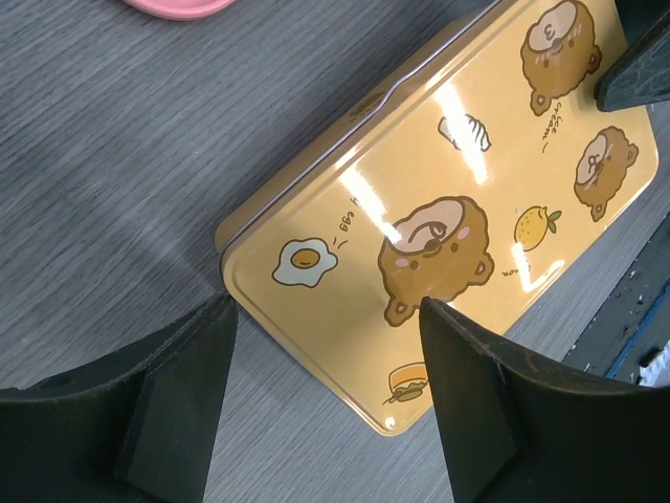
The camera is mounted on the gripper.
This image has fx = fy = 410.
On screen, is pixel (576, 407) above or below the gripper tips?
Below.
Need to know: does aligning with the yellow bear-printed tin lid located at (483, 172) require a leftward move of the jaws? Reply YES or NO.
NO.
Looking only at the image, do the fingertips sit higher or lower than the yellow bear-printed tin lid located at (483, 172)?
Lower.
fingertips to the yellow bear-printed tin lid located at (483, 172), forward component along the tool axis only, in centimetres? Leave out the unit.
4.8
